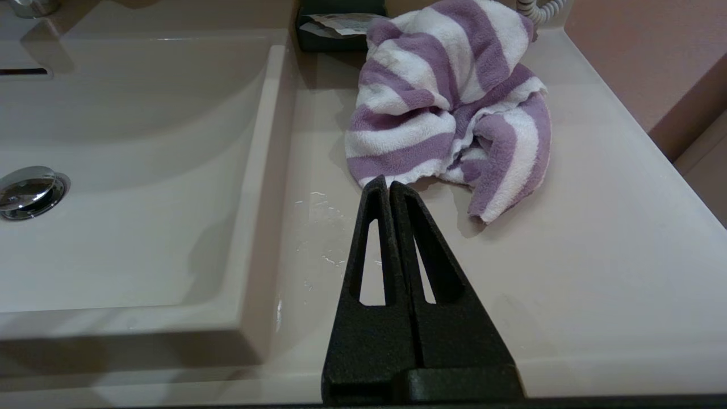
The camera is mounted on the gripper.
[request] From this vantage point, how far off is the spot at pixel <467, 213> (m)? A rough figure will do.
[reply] 0.29 m.
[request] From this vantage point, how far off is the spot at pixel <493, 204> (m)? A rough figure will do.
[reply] 0.27 m.
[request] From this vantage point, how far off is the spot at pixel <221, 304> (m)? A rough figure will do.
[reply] 0.20 m.
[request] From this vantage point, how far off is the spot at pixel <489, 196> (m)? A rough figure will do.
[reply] 0.28 m.
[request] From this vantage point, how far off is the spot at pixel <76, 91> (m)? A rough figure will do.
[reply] 0.41 m.
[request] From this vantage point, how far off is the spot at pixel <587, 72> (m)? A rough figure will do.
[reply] 0.41 m.
